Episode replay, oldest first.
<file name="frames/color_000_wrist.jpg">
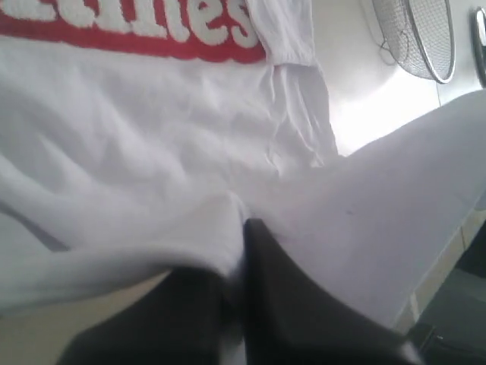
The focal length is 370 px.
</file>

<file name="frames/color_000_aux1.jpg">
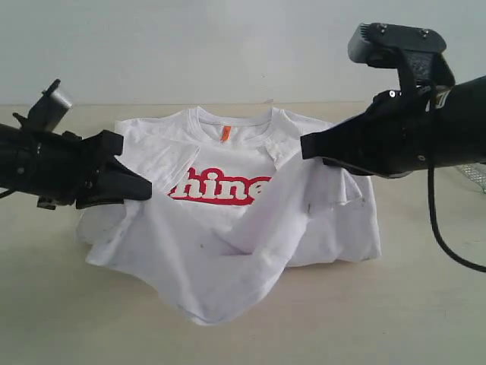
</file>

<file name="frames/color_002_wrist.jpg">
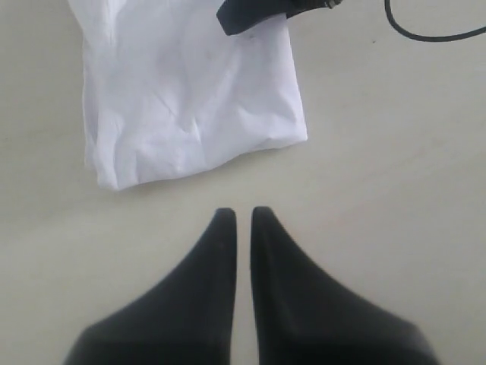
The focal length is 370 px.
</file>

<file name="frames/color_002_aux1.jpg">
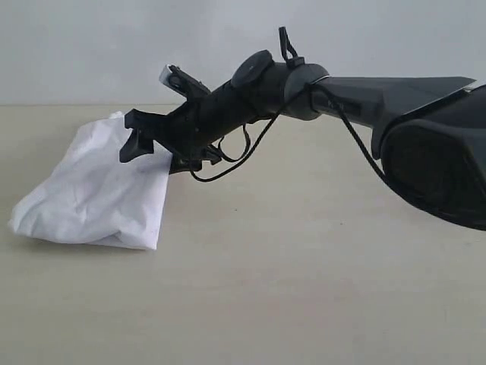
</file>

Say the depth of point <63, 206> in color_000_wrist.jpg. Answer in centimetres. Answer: approx. 20.2cm
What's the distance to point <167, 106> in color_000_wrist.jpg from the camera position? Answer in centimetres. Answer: approx. 25.7cm
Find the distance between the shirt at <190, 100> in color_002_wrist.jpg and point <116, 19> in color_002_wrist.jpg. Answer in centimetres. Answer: approx. 12.9cm
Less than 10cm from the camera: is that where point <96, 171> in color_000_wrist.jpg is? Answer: no
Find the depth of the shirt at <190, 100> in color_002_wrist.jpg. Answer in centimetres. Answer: approx. 40.8cm
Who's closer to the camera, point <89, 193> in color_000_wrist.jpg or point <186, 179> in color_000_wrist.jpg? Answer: point <89, 193> in color_000_wrist.jpg
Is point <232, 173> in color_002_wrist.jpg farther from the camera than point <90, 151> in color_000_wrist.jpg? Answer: yes
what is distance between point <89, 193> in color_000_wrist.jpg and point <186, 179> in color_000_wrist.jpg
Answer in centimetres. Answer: approx. 6.8cm
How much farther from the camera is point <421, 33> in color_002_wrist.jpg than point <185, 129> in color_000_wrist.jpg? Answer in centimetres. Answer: 17.2cm
